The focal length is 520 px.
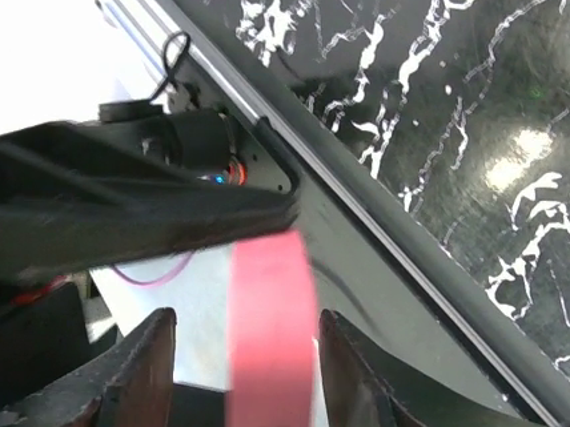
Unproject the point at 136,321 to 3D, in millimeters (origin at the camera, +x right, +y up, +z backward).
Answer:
(-242, -175, -826)

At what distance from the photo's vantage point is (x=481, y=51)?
29.6cm

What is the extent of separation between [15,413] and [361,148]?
33.1cm

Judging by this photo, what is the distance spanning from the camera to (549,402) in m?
0.312

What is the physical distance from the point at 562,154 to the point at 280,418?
23.6 cm

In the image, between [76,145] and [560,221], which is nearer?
[76,145]

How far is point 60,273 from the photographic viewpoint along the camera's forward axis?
0.360 feet

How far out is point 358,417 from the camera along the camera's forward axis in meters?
0.087

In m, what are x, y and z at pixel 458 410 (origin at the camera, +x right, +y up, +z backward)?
(0.025, -0.028, -0.074)

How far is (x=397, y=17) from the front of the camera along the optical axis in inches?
13.07

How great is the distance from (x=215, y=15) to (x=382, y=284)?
0.282m

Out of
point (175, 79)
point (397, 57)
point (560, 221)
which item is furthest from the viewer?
point (175, 79)

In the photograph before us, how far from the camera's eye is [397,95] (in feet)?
1.130

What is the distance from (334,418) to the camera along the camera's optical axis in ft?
0.373

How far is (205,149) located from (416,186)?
0.628 ft

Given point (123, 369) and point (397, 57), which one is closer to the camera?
point (123, 369)

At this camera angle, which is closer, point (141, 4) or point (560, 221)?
point (560, 221)

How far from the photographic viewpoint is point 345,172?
400 mm

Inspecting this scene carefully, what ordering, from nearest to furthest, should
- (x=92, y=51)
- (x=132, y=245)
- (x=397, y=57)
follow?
(x=132, y=245), (x=397, y=57), (x=92, y=51)

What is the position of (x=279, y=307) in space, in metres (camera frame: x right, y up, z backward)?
(-0.001, -0.019, -0.104)

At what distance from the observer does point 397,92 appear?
34.4 cm

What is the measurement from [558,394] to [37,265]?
0.306 metres

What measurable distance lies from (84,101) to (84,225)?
706 millimetres
